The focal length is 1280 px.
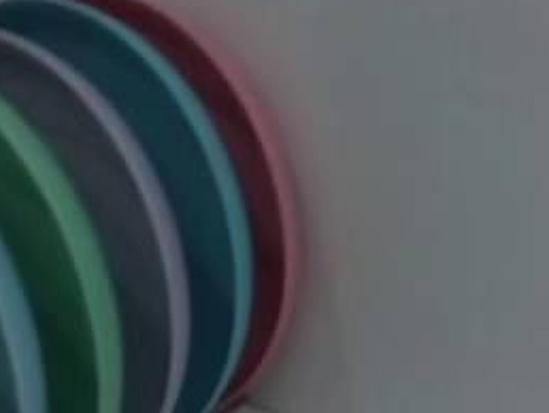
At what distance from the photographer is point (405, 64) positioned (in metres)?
0.469

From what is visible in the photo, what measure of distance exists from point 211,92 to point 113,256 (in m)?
0.088

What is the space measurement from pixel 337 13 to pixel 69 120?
10.6 centimetres

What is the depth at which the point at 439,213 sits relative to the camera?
0.483 m

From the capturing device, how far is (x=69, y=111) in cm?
47.2

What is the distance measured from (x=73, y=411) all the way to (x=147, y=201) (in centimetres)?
7.8

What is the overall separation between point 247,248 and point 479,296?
3.55 inches

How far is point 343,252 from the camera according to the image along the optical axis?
0.515 m

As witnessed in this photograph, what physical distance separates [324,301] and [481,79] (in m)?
0.127

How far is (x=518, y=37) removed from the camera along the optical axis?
44.0 cm

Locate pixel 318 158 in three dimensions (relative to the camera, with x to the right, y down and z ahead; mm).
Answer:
(17, -19, 505)

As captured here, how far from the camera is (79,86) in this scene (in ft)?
1.539

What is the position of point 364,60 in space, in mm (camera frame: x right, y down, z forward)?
(34, -54, 478)

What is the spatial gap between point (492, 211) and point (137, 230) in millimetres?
129

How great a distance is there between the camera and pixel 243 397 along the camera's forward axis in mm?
582

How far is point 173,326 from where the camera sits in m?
0.453

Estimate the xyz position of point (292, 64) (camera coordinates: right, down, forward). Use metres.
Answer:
(0.007, -0.054, 0.497)

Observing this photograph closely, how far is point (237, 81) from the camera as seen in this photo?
0.511 metres
